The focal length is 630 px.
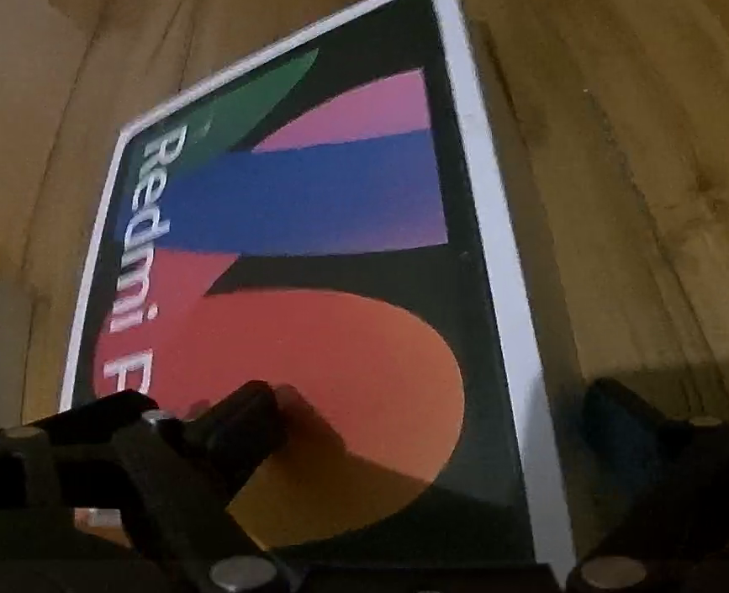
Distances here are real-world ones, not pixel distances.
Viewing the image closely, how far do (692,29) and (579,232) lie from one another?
10.0 cm

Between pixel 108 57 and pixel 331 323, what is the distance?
1.372 ft

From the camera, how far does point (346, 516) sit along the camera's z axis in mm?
130

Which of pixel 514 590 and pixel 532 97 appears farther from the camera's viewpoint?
pixel 532 97

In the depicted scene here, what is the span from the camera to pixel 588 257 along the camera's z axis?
188 millimetres

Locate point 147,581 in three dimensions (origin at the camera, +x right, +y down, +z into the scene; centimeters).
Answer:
(-2.2, 2.9, 5.7)

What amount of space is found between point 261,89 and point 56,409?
0.193m

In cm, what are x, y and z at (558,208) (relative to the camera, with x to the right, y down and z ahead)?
(6.5, -2.9, 20.1)

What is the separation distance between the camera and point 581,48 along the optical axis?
0.226 m

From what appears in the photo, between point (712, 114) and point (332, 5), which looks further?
point (332, 5)

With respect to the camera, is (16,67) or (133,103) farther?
(16,67)

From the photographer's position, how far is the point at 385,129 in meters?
0.173

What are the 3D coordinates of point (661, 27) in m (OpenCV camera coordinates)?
(0.115, -0.105, 0.210)

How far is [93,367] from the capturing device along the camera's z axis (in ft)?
0.622

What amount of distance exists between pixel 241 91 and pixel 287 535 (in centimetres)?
15.6

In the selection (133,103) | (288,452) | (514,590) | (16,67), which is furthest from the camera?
(16,67)

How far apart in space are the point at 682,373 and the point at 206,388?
130mm

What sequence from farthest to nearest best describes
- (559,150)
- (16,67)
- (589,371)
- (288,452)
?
(16,67) → (559,150) → (589,371) → (288,452)

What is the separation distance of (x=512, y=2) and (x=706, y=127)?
117 millimetres

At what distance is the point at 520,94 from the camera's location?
0.757ft

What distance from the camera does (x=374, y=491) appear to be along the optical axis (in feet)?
0.422

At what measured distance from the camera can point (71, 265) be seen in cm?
33.8

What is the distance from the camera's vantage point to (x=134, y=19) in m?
0.471
